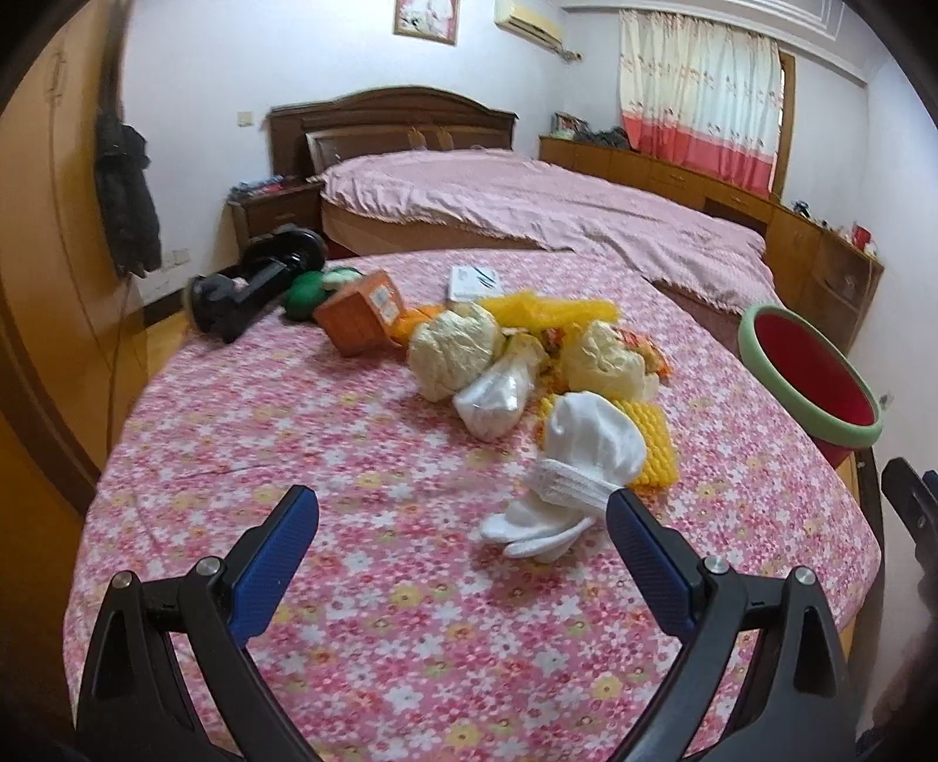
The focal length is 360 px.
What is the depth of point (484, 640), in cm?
12.2
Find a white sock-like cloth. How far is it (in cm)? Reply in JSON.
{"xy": [594, 448], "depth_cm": 14.8}
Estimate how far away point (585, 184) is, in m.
1.742
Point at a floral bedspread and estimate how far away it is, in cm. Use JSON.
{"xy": [405, 641], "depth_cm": 12.0}
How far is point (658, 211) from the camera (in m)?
1.322
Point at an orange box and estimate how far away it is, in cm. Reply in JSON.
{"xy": [359, 316], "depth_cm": 24.4}
